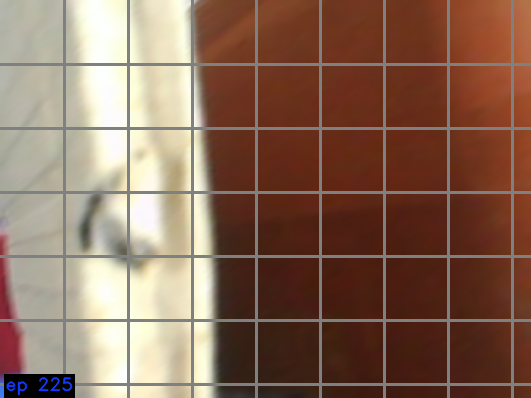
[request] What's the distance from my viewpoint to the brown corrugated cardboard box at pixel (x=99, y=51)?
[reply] Approx. 7.5cm
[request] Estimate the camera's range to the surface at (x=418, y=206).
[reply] Approx. 15.6cm
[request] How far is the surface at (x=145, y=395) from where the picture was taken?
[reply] Approx. 7.5cm
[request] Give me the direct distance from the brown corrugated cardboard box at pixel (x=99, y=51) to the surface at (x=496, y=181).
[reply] Approx. 7.9cm
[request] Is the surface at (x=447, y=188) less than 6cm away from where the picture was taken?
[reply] No
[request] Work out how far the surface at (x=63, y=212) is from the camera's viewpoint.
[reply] Approx. 11.8cm
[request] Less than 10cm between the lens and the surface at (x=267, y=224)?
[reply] No
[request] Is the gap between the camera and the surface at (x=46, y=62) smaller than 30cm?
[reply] Yes
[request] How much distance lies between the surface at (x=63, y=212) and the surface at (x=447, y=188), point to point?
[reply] Approx. 6.0cm
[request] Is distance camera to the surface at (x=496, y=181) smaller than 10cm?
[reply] No
